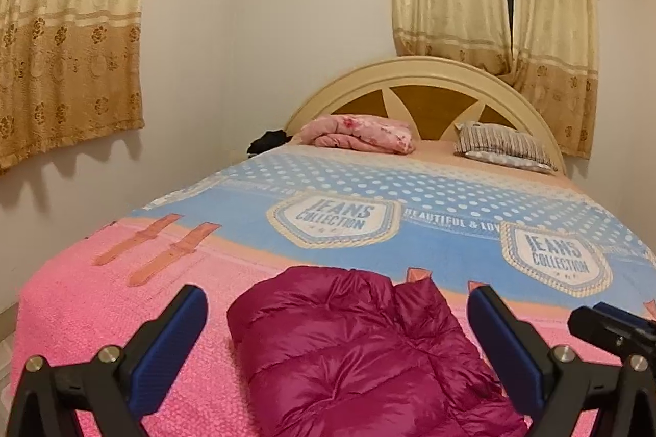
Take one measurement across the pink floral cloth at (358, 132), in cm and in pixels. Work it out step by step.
Real size ≈ 54.5 cm
Edge pixels: (304, 126), (413, 138)
Size in pixels = √((413 − 304)² + (138 − 126)²) = 110 px
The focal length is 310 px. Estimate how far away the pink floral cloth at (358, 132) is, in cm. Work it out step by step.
Depth = focal length × real size ÷ size in pixels = 310 × 54.5 ÷ 110 = 153.6 cm
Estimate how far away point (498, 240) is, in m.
0.683
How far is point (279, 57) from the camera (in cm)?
203.7
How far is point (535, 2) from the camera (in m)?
1.392
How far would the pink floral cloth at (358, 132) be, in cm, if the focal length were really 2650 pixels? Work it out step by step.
Depth = focal length × real size ÷ size in pixels = 2650 × 54.5 ÷ 110 = 1313.0 cm
